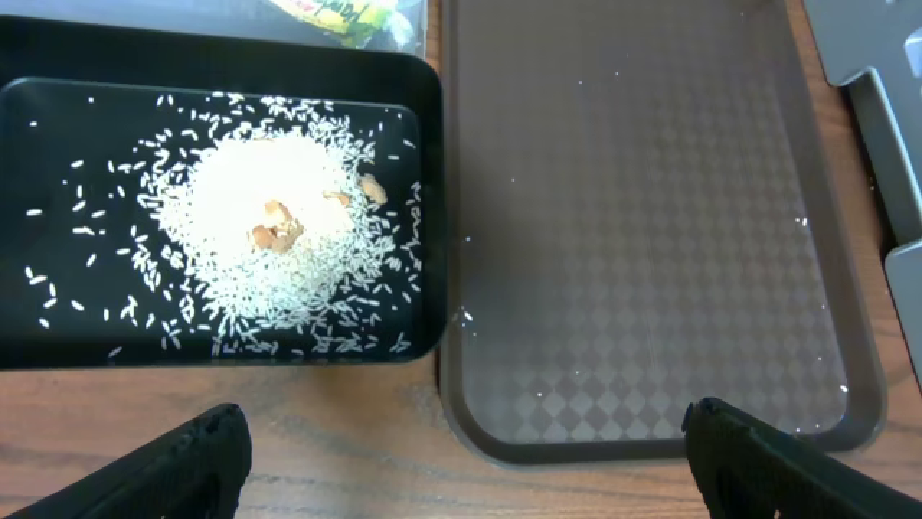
Q1. Work out how far left or right the black tray at (75, 85) is from the claw.
A1. left 23.9cm

Q2. In the gripper's frame, where vertically is the black tray at (75, 85) compared with the gripper's line of pointing?
A2. up 4.3cm

Q3. how far forward along the approach axis is the black tray at (75, 85) relative to the finger tips
A3. 23.1cm

